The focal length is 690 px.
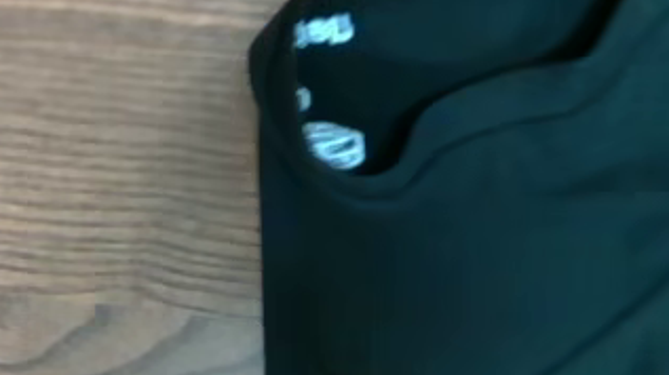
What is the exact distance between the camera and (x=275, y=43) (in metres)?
0.198

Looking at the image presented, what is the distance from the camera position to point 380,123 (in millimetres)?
201

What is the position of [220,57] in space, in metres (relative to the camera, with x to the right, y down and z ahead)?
(-0.034, -0.039, 0.206)

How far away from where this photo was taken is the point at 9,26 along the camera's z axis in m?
0.210

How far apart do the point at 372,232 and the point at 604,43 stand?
0.284 feet

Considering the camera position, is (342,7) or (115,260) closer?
(342,7)

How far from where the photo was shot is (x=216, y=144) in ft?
0.690

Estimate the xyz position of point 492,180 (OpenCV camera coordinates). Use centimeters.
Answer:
(4.7, -0.2, 19.9)

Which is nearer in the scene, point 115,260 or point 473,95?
point 473,95

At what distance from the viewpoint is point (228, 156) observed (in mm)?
211

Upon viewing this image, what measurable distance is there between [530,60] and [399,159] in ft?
0.156

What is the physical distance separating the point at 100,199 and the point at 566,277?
14.4 cm

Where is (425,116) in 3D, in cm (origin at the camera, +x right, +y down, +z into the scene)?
(2.6, -2.1, 19.7)

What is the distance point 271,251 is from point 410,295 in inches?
1.74

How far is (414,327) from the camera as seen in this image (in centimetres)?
20.9

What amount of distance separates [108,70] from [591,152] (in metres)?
0.146

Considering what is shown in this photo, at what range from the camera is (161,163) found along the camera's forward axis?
0.699ft

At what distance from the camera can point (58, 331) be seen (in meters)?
0.225

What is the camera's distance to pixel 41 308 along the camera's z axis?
0.224 meters

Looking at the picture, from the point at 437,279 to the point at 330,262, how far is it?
33mm
